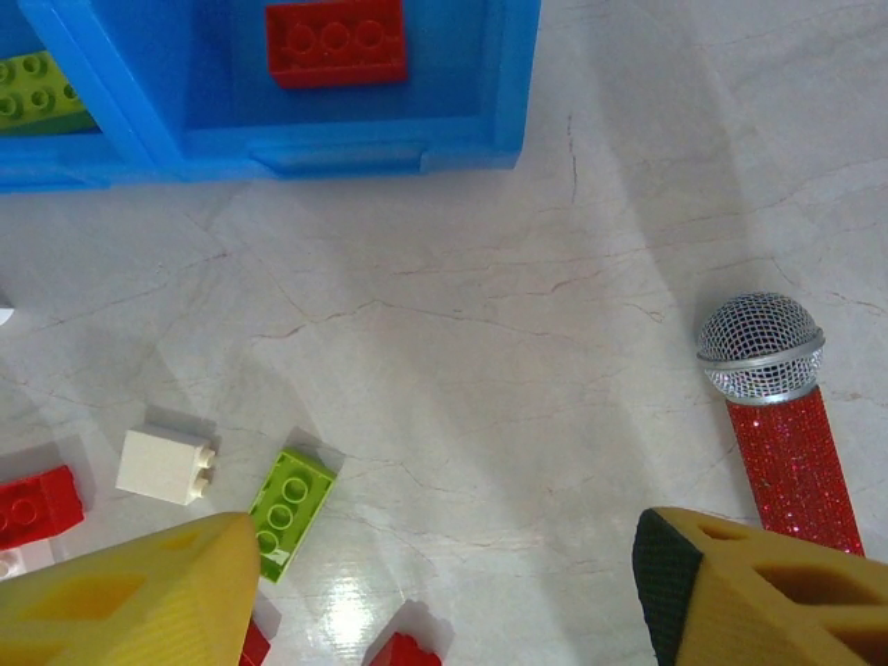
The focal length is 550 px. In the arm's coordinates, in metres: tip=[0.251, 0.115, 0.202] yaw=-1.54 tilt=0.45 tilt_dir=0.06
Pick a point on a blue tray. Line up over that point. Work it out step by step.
Blue tray: pixel (458, 147)
Spot straight below the gripper: (449, 399)
Gap right in the image ~ 0.005 m
Gap up in the image ~ 0.111 m
Image right, in the arm's axes = (cos(yaw), sin(yaw)) = (cos(-1.54), sin(-1.54)) = (0.031, -1.000)
Image up, in the arm's axes = (-sin(yaw), cos(yaw)) = (1.000, 0.031)
Move = gap right * image right + gap up * image up = 0.005 * (0.031, -1.000) + 0.111 * (1.000, 0.031) = (0.111, -0.002) m
Target = tip + move = (0.251, 0.115) + (0.111, -0.002) = (0.362, 0.113) m
Length of the move = sqrt(0.111**2 + (-0.002)**2) = 0.111 m
Lined up before moving (within 0.02 m)? 0.111 >= 0.02, so no
